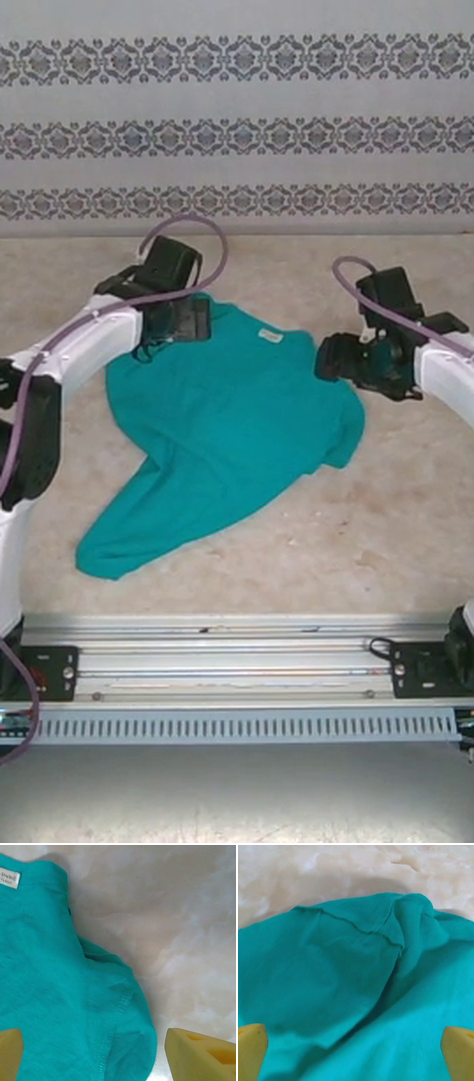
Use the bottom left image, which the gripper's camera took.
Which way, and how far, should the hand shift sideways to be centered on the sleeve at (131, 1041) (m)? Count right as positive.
0.034

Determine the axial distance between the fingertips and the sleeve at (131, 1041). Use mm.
55

